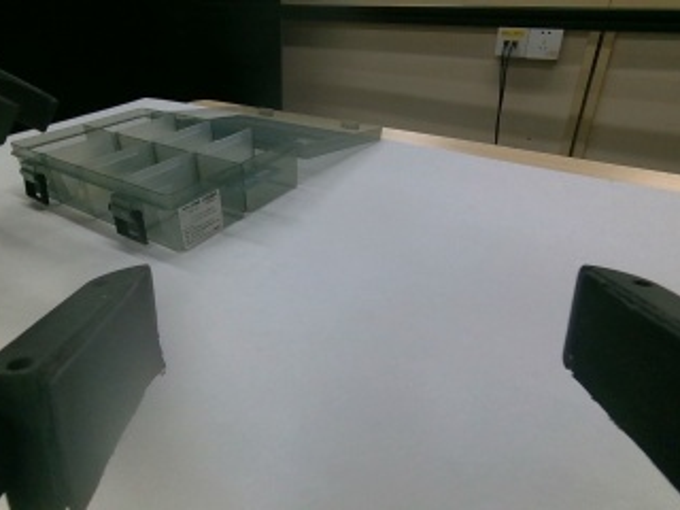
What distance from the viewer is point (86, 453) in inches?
2.62

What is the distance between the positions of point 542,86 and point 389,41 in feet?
1.619

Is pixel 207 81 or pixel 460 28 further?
pixel 460 28

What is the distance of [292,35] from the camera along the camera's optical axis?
5.472ft

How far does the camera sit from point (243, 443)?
0.172 m

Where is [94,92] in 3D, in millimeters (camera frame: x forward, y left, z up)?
(946, 518, 343)

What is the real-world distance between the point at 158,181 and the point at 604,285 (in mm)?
289

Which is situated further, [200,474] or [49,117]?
[49,117]

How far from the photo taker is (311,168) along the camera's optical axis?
0.406 m

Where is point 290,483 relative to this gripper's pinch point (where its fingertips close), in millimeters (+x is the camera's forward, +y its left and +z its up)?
(46, 21, -72)

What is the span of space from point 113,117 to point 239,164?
19.7 cm

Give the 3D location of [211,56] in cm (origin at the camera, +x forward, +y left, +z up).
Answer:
(120.8, 34.2, 52.8)

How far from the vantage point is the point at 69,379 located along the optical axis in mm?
62

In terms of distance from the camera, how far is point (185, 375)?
0.201 meters

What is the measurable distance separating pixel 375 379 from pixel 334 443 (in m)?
0.036

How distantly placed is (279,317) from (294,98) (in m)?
1.680

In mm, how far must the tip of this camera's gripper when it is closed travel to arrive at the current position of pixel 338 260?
168

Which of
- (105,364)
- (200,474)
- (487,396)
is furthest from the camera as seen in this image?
(487,396)

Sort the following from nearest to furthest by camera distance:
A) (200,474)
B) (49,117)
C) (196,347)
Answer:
(200,474), (196,347), (49,117)

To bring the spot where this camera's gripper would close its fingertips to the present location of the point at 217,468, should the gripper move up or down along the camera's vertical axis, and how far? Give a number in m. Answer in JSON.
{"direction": "down", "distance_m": 0.070}

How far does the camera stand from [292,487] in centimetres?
15.7

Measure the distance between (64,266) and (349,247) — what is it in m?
0.177

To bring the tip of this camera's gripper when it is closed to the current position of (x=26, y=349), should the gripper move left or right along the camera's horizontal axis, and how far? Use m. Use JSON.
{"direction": "left", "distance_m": 0.048}

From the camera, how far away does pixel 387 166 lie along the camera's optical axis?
0.409 metres

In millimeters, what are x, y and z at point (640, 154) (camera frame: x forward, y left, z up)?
(1321, -837, 282)

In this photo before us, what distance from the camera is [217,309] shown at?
0.241 metres

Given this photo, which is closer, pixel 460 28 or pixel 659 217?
pixel 659 217
